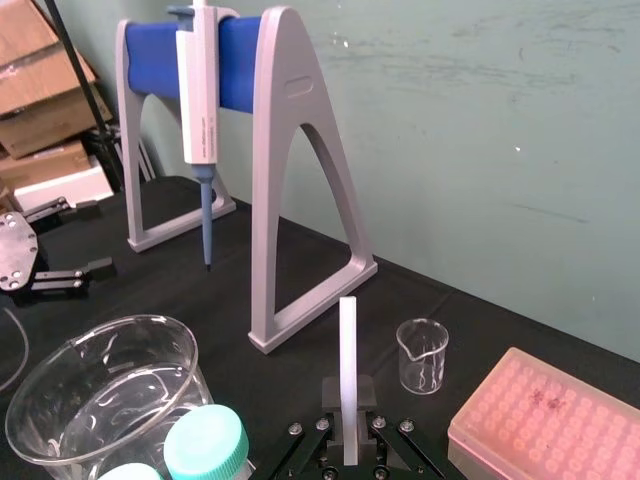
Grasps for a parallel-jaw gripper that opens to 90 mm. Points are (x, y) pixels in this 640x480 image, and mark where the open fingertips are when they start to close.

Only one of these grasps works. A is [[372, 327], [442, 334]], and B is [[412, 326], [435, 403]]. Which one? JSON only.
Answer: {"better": "B", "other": "slips"}

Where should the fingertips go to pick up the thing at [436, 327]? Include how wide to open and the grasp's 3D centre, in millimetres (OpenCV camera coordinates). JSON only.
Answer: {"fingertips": [[383, 356], [459, 365]], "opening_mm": 61, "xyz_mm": [79, 94, 320]}

